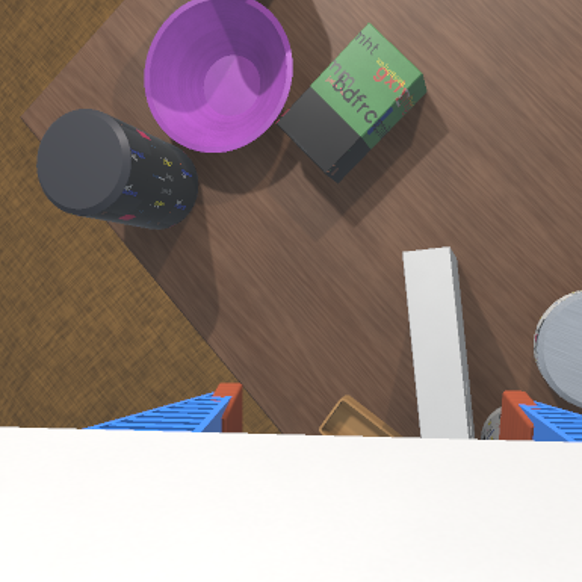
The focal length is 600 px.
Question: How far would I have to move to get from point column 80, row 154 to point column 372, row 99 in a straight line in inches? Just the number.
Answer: 8.2

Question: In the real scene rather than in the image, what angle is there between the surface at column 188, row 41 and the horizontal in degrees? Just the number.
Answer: 43

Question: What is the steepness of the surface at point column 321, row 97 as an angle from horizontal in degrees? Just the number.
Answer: 0

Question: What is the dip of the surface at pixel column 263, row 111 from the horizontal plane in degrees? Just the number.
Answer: 42

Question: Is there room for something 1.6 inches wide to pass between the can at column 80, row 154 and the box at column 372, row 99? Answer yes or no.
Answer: yes

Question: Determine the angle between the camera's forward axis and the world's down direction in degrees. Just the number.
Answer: 17

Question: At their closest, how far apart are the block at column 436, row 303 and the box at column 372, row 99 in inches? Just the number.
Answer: 3.7

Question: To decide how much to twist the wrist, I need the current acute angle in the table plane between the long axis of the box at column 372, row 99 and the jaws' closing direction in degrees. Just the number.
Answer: 46

